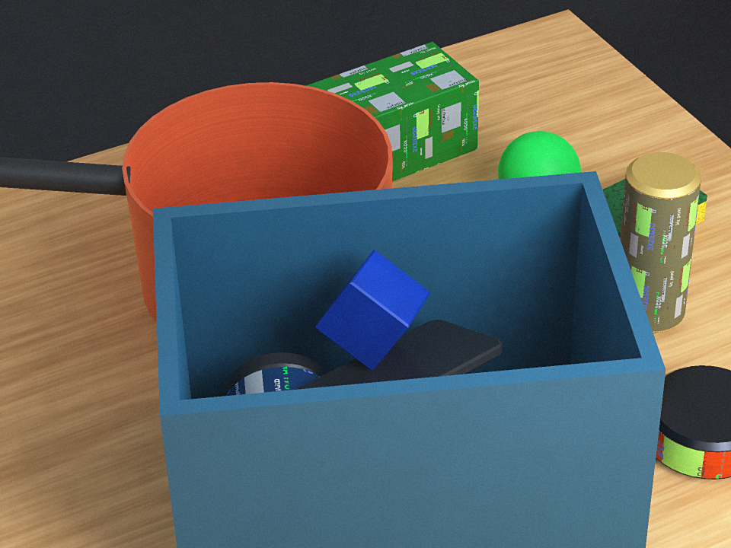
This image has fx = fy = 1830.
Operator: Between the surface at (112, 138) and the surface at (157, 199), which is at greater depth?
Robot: The surface at (112, 138)
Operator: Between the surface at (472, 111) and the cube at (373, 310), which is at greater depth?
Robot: The surface at (472, 111)
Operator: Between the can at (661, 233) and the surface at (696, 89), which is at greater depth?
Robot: The surface at (696, 89)
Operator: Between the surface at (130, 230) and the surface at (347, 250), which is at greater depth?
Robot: The surface at (130, 230)
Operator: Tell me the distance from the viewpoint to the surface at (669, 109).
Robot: Approximately 1.59 meters
